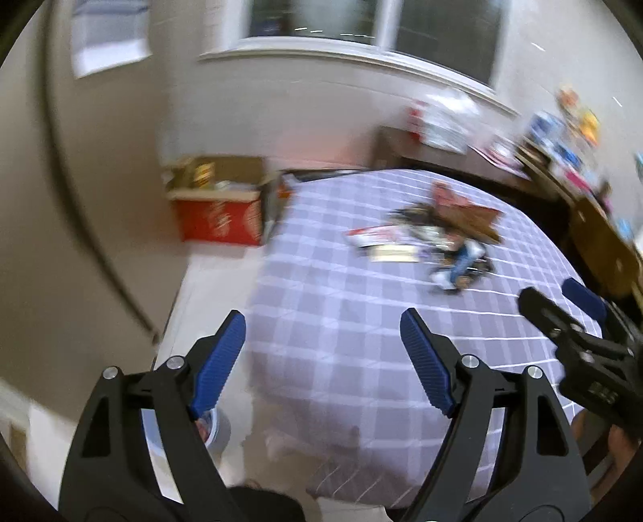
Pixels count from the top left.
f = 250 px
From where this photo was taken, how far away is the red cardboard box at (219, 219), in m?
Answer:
roughly 1.127 meters
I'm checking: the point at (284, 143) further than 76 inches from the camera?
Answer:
no
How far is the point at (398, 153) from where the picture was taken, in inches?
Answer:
roughly 29.6 inches
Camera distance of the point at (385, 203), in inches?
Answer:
roughly 14.6 inches
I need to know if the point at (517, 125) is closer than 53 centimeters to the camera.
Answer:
no
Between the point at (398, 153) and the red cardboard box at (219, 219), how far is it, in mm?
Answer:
roughly 860 millimeters
